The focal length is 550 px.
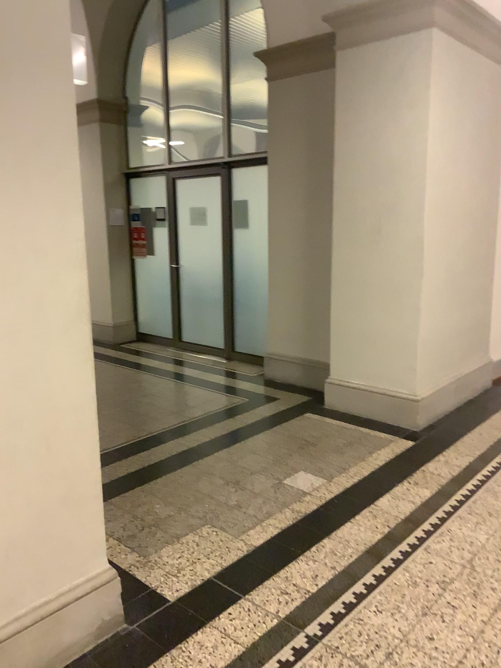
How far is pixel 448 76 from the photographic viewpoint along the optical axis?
382 cm

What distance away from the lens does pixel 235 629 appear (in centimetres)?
210

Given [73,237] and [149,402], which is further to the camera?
[149,402]

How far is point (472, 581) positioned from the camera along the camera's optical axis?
2.38 metres

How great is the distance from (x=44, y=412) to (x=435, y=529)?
2.00 m

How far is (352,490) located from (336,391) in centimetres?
142

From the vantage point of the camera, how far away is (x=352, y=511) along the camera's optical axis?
2955 millimetres

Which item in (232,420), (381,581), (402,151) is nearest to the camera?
(381,581)

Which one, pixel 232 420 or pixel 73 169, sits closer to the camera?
pixel 73 169

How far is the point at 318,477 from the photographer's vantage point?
335 cm

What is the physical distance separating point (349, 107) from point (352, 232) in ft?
3.04

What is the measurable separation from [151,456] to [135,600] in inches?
55.6

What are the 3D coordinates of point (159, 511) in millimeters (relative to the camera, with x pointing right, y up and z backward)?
(-480, -982, -2949)

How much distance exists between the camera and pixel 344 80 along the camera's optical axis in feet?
13.6

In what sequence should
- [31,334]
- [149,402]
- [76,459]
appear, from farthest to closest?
[149,402] > [76,459] > [31,334]

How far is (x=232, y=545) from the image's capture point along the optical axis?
8.66ft

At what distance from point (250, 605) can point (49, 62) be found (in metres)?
2.09

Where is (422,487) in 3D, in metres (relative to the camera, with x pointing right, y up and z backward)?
(1.00, -0.93, -3.20)

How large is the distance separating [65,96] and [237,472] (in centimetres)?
239

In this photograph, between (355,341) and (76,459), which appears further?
(355,341)

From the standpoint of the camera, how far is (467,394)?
466 centimetres

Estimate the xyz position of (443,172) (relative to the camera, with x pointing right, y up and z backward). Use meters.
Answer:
(1.38, 1.09, -3.93)

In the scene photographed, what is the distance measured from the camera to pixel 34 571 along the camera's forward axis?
187 cm
